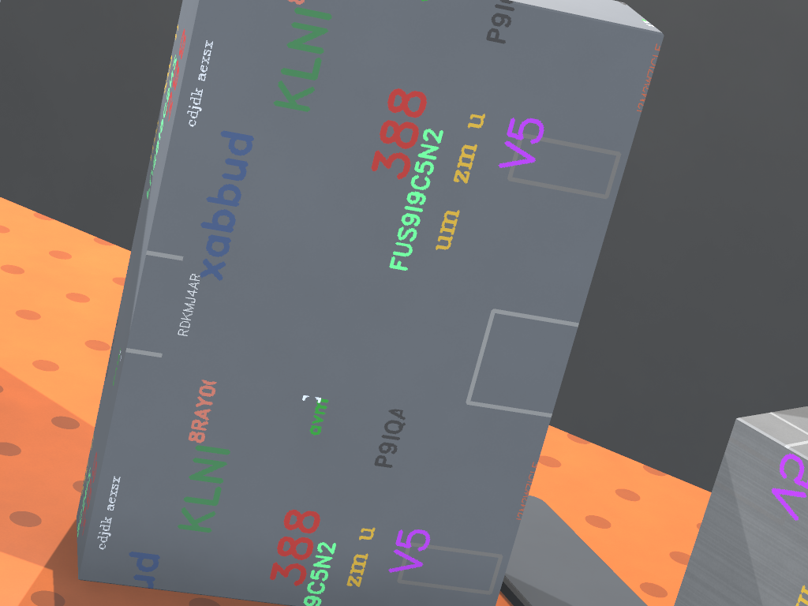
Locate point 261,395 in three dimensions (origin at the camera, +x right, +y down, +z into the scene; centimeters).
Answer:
(-6.1, 4.0, 79.5)

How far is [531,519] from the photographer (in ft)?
3.163

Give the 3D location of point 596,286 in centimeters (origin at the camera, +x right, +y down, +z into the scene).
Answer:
(13.2, -1.1, 127.7)

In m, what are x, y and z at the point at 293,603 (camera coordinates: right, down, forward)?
(-0.050, 0.135, 0.836)

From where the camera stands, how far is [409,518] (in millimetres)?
830

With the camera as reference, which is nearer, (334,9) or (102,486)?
(334,9)

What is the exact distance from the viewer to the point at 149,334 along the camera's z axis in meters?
0.775

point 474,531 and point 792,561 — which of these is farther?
point 474,531

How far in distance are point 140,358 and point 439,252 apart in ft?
0.437

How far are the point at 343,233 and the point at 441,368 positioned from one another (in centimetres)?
7.7

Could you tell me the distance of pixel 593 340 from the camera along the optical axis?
128.6cm

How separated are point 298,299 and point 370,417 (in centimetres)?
6.5

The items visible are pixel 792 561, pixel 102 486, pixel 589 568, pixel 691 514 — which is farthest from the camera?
pixel 691 514

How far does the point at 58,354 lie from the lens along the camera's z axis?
103.5 cm

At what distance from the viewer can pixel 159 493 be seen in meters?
0.804

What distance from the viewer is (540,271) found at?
796mm

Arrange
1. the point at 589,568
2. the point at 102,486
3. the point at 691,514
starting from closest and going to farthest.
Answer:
the point at 102,486 < the point at 589,568 < the point at 691,514

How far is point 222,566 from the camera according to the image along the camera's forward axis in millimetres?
822

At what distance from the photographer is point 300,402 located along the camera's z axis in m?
0.799

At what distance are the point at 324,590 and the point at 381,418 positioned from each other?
8.8 centimetres

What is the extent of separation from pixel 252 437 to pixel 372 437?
0.052 m

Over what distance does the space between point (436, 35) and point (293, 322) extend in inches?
5.33
